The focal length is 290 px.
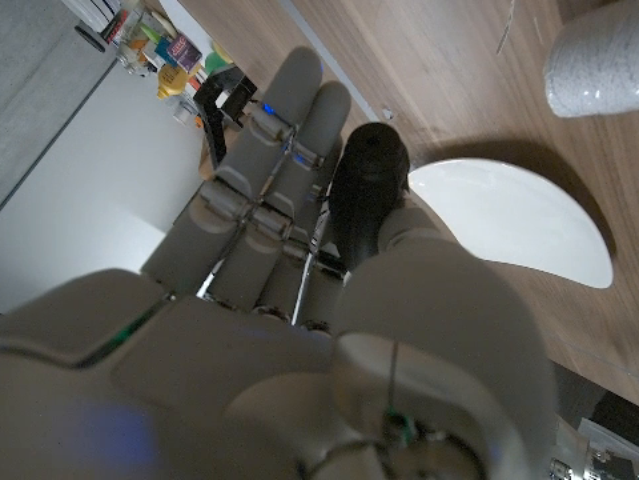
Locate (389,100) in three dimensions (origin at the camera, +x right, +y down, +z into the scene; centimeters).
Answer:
(8.2, -14.9, 34.6)

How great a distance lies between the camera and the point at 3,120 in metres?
1.20

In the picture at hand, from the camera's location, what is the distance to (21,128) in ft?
4.52

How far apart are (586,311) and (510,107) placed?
0.38m

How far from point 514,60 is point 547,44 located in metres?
0.02

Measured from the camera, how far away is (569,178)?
26.9 centimetres

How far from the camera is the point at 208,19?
47.4cm

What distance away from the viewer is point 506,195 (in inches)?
12.49

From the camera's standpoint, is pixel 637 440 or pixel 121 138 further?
pixel 121 138

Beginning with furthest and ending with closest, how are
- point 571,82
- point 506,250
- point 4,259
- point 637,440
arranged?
point 4,259 → point 637,440 → point 506,250 → point 571,82

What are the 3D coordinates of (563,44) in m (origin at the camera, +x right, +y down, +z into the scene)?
(0.129, -0.095, 0.156)

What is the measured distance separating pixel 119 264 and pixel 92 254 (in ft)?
0.53

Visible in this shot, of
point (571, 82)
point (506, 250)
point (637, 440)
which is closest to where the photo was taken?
point (571, 82)

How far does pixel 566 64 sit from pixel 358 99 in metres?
0.26

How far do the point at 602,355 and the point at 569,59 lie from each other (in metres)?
0.63

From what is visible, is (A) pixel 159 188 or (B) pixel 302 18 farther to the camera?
(A) pixel 159 188

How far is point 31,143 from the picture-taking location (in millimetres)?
1571

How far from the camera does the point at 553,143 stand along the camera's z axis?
25.0 centimetres

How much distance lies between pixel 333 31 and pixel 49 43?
1.40 m

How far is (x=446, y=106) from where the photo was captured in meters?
0.29

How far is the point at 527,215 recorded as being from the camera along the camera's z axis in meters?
0.32

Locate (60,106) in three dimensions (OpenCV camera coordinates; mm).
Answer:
(-1378, -656, 1605)

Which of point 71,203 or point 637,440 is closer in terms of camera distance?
point 637,440
